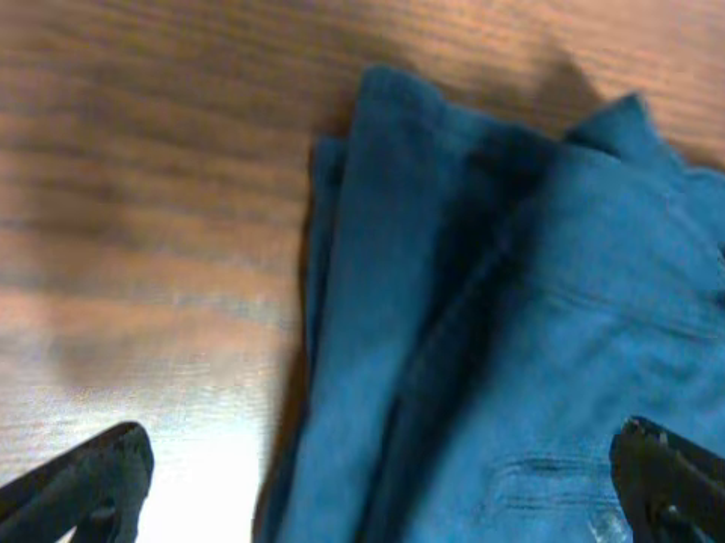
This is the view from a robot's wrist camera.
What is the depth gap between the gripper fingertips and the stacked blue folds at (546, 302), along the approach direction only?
9.1 centimetres
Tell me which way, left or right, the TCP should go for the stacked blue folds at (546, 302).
right
